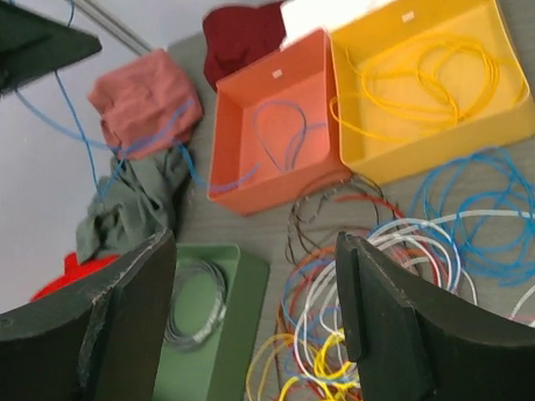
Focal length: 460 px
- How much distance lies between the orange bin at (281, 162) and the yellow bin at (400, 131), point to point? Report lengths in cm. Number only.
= 17
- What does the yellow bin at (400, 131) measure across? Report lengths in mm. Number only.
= 194
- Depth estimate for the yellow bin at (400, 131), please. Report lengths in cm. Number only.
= 51
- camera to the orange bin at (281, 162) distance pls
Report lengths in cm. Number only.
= 62
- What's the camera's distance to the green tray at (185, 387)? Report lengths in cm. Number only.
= 55
